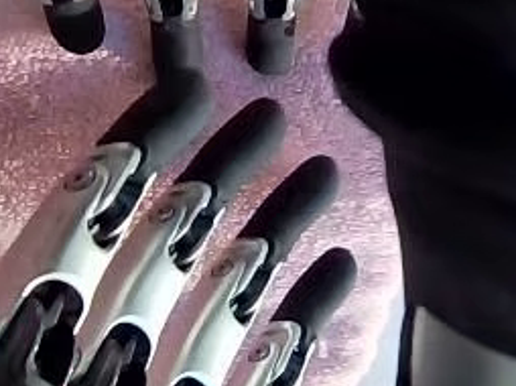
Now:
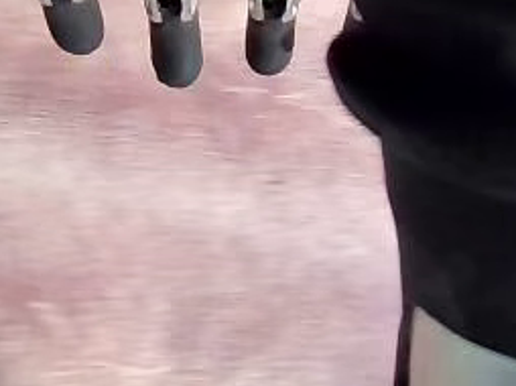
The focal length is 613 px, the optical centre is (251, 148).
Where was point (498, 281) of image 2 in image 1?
on the gripper
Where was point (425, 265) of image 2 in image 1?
on the gripper
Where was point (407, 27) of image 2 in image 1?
on the gripper
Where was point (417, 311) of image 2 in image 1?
on the gripper
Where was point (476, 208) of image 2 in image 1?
on the gripper
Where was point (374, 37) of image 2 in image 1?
on the gripper
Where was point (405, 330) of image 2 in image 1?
on the gripper
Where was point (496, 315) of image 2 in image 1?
on the gripper
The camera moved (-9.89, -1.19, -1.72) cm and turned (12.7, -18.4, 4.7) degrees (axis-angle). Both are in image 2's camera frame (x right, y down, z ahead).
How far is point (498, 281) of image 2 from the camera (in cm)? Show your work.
Same point in image 1: it moves with the camera, so can't triangulate
Depth by eye ≈ 6.7 cm
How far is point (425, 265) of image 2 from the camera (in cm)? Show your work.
Same point in image 1: it moves with the camera, so can't triangulate
Depth by eye ≈ 7.4 cm
